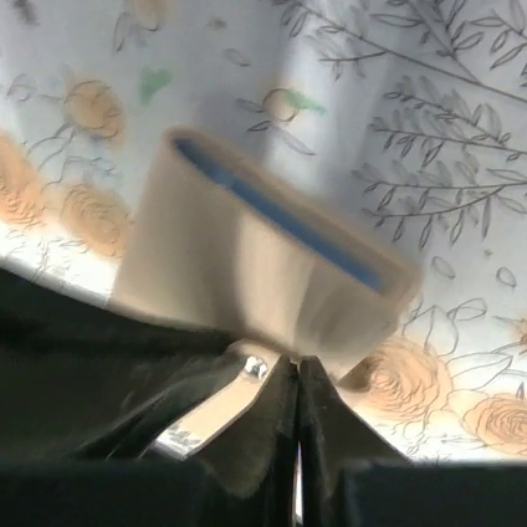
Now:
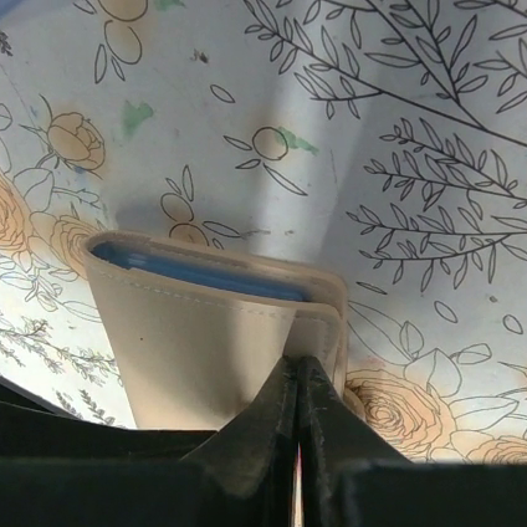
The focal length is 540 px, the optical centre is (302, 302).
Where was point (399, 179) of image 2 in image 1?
[401, 136]
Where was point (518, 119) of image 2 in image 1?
[511, 74]
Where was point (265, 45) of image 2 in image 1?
[278, 9]
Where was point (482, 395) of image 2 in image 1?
[478, 352]
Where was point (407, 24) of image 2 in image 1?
out of view
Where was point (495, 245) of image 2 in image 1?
[490, 197]
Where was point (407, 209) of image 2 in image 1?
[408, 165]
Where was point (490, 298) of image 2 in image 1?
[485, 252]
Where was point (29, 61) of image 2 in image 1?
[53, 31]
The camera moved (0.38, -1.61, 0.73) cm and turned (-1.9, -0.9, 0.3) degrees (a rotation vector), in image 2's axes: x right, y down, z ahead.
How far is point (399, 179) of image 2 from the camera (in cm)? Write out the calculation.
Match in image 1: (401, 136)
Lens distortion: small
Corrected for the turn = (401, 136) rotated by (1.9, 0.9, -0.3) degrees = (410, 115)
Shift in y = 115 - 179 = -64 px
Pixels from centre = 115 - 302 = -187 px
Depth = (focal length × move down - pixels from centre × move ahead) / shift = (540 × (-1.61) - (-187) × 0.73) / (-64) = (-869.4 - (-136.51)) / (-64) = -732.89 / (-64) = 11.5 cm
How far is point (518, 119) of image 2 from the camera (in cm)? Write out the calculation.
Match in image 1: (511, 74)
Lens distortion: small
Corrected for the turn = (511, 74) rotated by (1.9, 0.9, -0.3) degrees = (523, 50)
Shift in y = 50 - 119 = -69 px
Pixels from centre = 50 - 302 = -252 px
Depth = (focal length × move down - pixels from centre × move ahead) / shift = (540 × (-1.61) - (-252) × 0.73) / (-69) = (-869.4 - (-183.96)) / (-69) = -685.44 / (-69) = 9.9 cm
